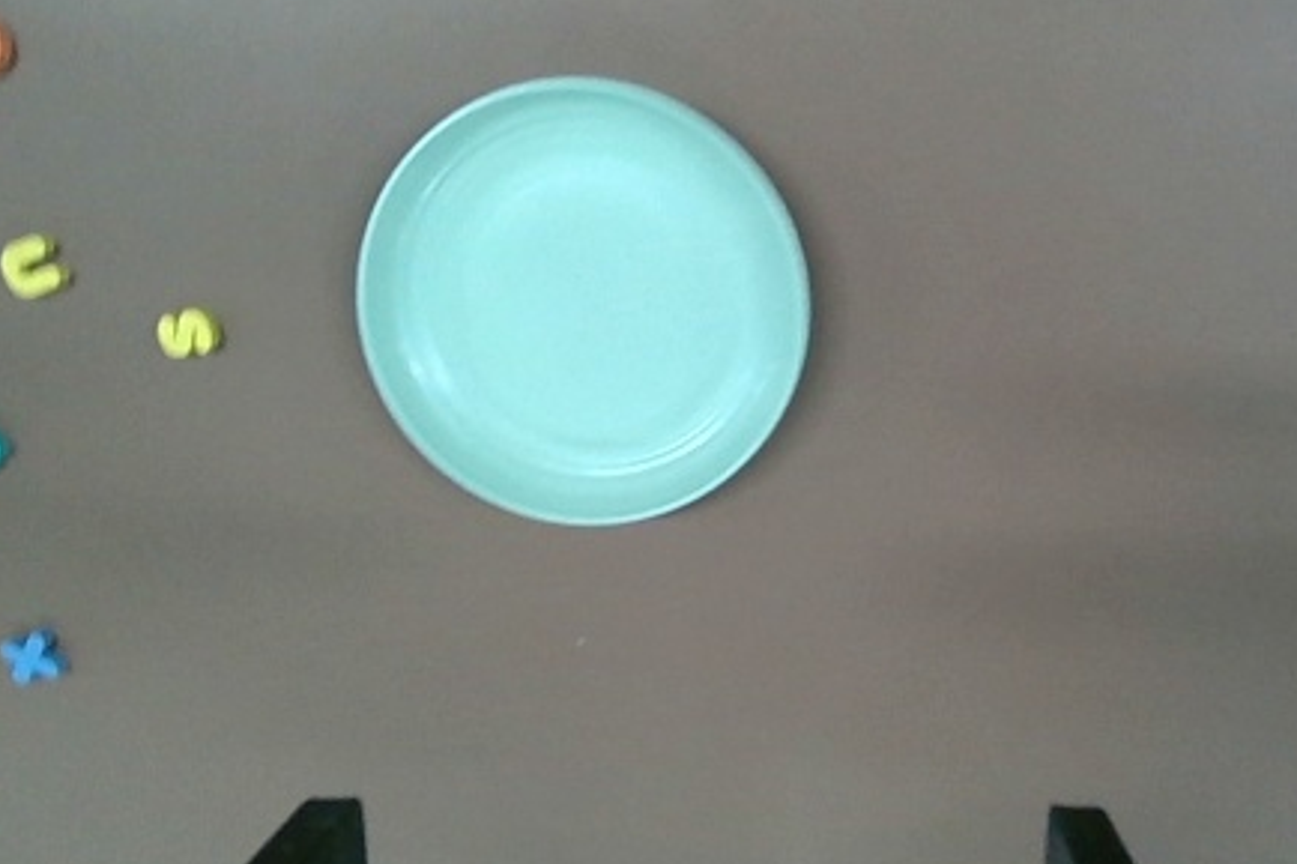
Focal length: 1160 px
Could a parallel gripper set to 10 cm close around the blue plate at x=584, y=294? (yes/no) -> no
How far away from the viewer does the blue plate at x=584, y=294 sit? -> 0.530 m
